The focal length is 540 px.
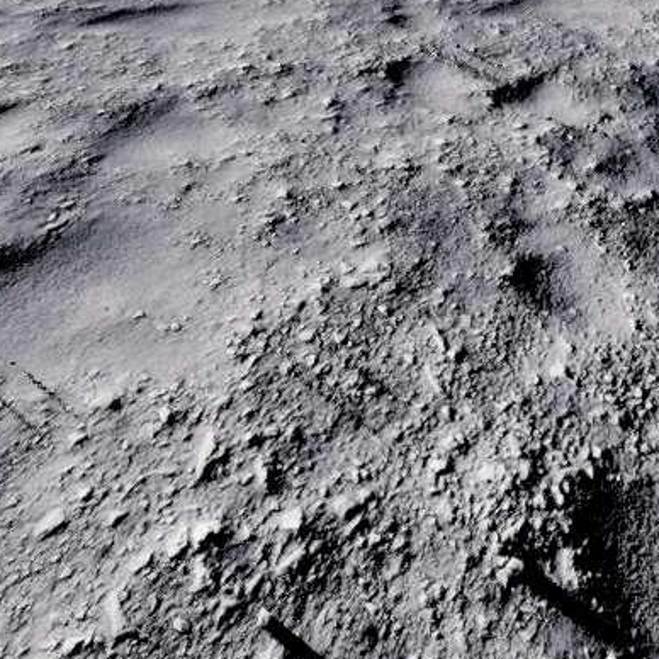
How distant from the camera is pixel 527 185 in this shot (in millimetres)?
3304

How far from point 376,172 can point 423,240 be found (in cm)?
76

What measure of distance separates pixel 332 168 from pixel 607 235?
1751 mm

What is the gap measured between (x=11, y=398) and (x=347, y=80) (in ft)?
11.4

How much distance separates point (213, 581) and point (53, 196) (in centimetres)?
261

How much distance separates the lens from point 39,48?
5.12 m

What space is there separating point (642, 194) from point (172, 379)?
2931 mm

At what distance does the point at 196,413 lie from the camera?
2.29 metres

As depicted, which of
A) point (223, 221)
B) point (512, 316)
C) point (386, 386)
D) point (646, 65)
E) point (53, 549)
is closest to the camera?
point (53, 549)

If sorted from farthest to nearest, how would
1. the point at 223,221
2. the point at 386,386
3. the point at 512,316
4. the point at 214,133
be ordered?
the point at 214,133 → the point at 223,221 → the point at 512,316 → the point at 386,386

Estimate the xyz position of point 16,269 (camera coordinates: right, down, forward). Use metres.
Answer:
(-1.59, -0.32, 2.98)

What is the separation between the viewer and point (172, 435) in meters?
2.23

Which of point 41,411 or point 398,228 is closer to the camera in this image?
point 41,411

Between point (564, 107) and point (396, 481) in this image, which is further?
point (564, 107)

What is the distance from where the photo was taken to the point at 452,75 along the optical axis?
4508 mm

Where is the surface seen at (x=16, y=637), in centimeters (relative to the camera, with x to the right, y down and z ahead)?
(-92, 91, 179)

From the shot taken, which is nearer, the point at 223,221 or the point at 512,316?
the point at 512,316

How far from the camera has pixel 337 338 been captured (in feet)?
8.26

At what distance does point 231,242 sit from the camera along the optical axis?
3048 mm

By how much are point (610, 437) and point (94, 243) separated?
2744 mm

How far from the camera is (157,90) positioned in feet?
14.6

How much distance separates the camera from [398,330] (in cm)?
253

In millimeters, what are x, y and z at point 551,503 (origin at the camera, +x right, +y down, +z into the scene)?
(802, 620, 1912)
